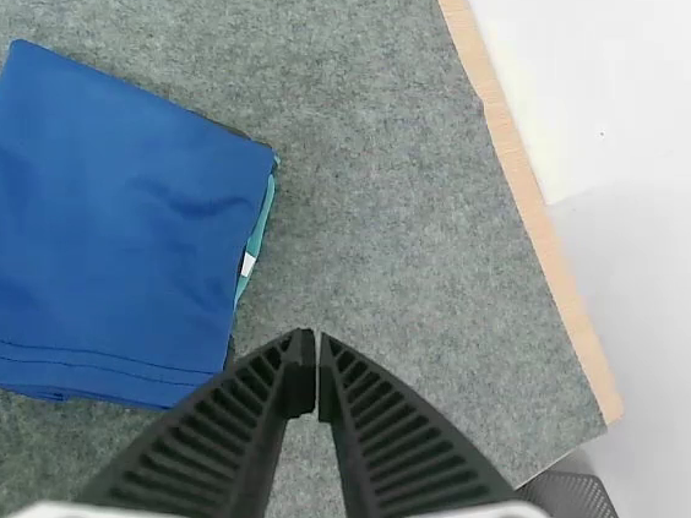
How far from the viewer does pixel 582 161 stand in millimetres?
459

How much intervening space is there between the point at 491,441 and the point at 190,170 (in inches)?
11.47

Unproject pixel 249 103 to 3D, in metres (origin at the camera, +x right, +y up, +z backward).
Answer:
(-0.067, 0.109, -0.387)

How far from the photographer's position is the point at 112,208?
0.280 m

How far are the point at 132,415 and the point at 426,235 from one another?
0.241m

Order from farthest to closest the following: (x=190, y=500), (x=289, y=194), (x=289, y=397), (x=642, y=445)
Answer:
(x=642, y=445) → (x=289, y=194) → (x=289, y=397) → (x=190, y=500)

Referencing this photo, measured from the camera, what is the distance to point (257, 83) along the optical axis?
1.292ft

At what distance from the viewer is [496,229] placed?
1.514ft

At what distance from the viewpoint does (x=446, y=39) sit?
0.486m

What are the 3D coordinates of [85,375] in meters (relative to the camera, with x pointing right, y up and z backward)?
(-0.119, -0.053, -0.255)

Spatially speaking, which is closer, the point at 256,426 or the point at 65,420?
the point at 256,426

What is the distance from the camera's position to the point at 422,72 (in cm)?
46.3

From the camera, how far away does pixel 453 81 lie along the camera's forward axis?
0.478 m

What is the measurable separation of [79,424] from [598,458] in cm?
81.6

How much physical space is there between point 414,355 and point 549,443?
13.9 centimetres

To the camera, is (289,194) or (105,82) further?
(289,194)

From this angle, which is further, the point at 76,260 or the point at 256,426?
the point at 76,260

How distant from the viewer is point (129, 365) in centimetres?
26.3

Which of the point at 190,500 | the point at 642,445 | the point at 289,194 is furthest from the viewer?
the point at 642,445

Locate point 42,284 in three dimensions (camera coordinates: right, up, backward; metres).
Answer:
(-0.140, -0.012, -0.259)

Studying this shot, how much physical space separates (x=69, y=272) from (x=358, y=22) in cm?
30.3

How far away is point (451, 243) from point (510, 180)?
0.093 m

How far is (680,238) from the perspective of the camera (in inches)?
18.09
